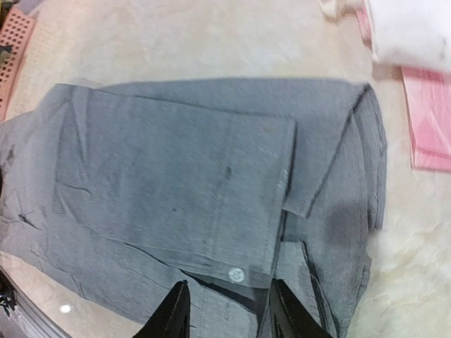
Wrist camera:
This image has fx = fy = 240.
I need the approach-axis distance from the fingertips to the grey cloth seen at (143, 186). Use cm. 12.1 cm
How far left or right of the fingertips is the button seen at (235, 272)? Use cm. 0.6 cm right
How much does the wrist need to advance for the fingertips to be even with the button seen at (235, 272)? Use cm. 5.8 cm
distance left right from fingers to the grey cloth seen at (143, 186)? Use cm. 7.6 cm left
